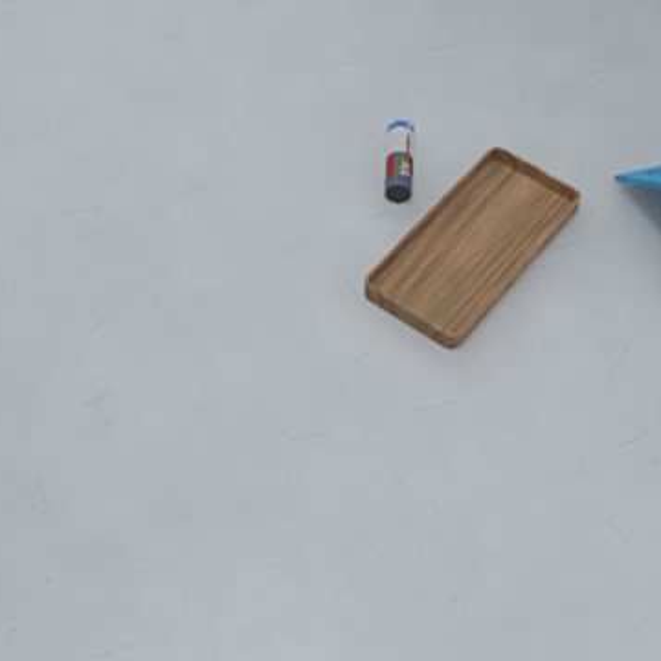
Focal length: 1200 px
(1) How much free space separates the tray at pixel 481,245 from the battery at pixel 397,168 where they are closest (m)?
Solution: 0.019
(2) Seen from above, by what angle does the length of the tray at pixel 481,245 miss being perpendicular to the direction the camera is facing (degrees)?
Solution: 52
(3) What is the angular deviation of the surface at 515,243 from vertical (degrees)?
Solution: 90
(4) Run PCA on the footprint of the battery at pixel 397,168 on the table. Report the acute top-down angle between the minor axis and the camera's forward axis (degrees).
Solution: 86
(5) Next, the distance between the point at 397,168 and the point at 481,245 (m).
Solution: 0.077
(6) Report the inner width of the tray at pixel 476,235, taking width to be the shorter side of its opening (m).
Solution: 0.068
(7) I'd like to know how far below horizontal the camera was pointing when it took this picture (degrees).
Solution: 54
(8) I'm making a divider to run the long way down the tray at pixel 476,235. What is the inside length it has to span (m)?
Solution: 0.150
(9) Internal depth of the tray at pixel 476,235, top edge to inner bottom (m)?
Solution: 0.011
